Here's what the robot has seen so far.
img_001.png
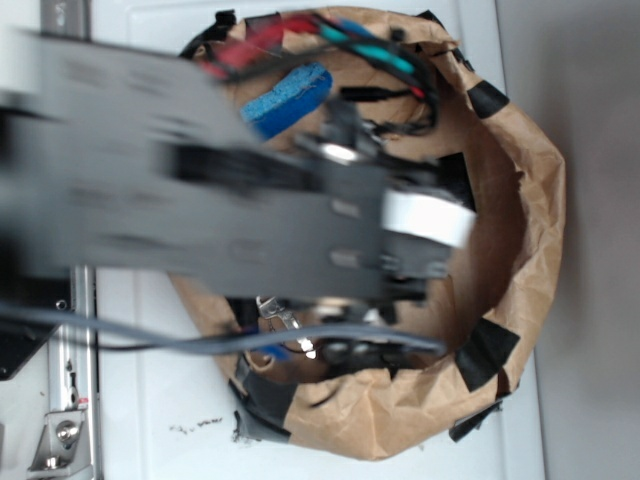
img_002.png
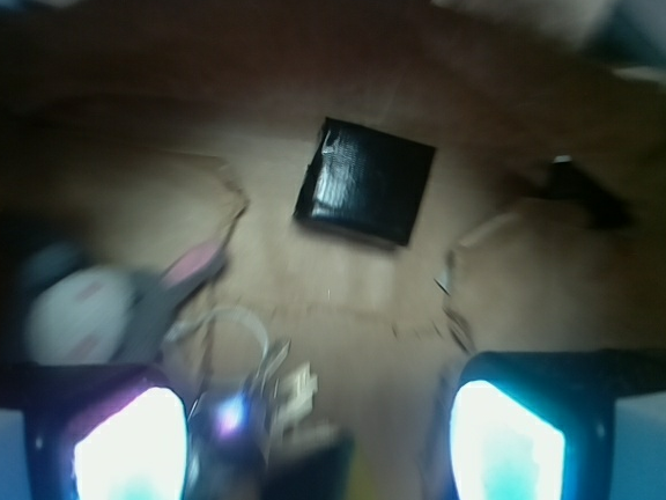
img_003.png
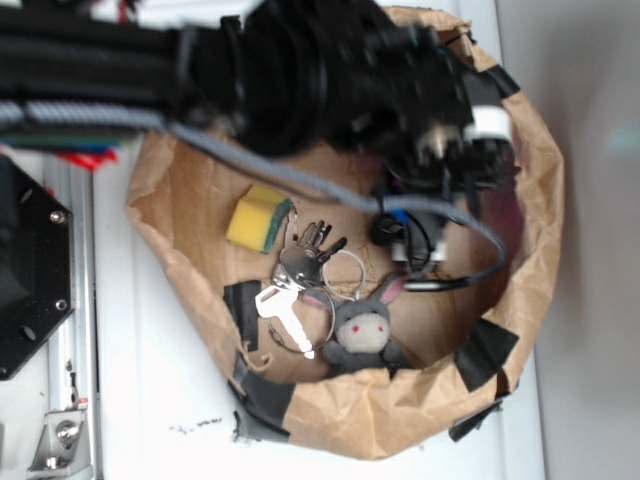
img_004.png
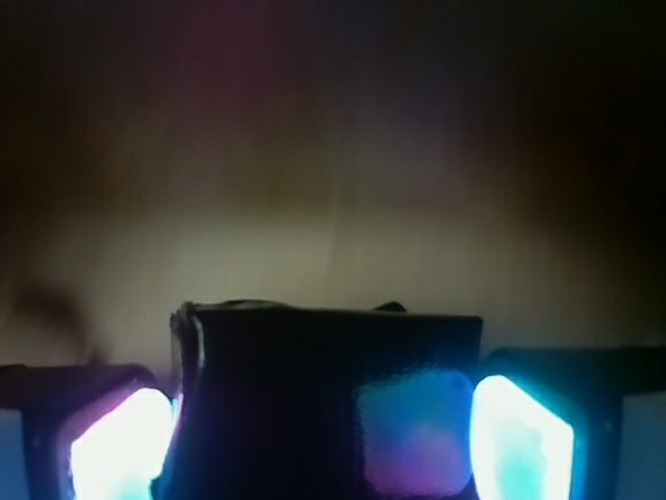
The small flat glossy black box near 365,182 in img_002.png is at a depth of 14.9 centimetres.
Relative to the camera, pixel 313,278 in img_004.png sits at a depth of 8.8 centimetres.
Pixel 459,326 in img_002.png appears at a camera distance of 17.4 centimetres.
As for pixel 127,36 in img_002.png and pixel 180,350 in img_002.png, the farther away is pixel 180,350 in img_002.png.
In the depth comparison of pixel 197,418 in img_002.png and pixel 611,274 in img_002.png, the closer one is pixel 197,418 in img_002.png.
